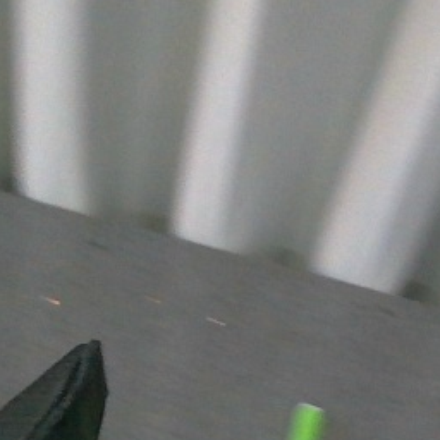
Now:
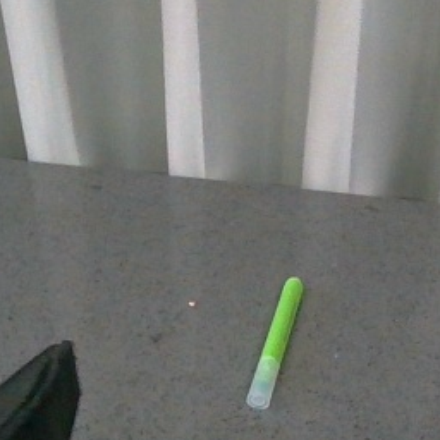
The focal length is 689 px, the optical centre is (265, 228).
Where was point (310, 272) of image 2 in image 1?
[325, 392]
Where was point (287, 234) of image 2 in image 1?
[300, 336]
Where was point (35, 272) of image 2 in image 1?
[32, 361]
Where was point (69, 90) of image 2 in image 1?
[82, 136]
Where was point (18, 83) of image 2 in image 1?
[25, 119]
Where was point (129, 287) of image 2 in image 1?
[136, 394]
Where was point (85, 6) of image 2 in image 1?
[115, 53]
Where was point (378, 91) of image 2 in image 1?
[417, 199]
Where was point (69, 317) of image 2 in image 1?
hidden
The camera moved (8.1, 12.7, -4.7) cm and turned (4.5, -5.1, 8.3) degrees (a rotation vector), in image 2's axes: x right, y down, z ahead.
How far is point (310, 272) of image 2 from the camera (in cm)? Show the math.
In image 1: (325, 392)
Lens distortion: small
With the camera's turn undone = (325, 392) rotated by (-4.5, 5.1, -8.3) degrees = (417, 437)
Disparity in y = 437 − 272 = 165 px
Pixels from centre = 437 − 228 = 209 px
Depth = (focal length × move down − pixels from centre × move ahead) ÷ disparity = (689 × 12.7 − 209 × (-4.7)) ÷ 165 = (8750.3 − (-982.3)) ÷ 165 = 9732.6 ÷ 165 = 59.0 cm
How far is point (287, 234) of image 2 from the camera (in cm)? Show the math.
In image 1: (300, 336)
Lens distortion: small
With the camera's turn undone = (300, 336) rotated by (-4.5, 5.1, -8.3) degrees = (382, 383)
Disparity in y = 383 − 234 = 149 px
Pixels from centre = 383 − 228 = 155 px
Depth = (focal length × move down − pixels from centre × move ahead) ÷ disparity = (689 × 12.7 − 155 × (-4.7)) ÷ 149 = (8750.3 − (-728.5)) ÷ 149 = 9478.8 ÷ 149 = 63.6 cm
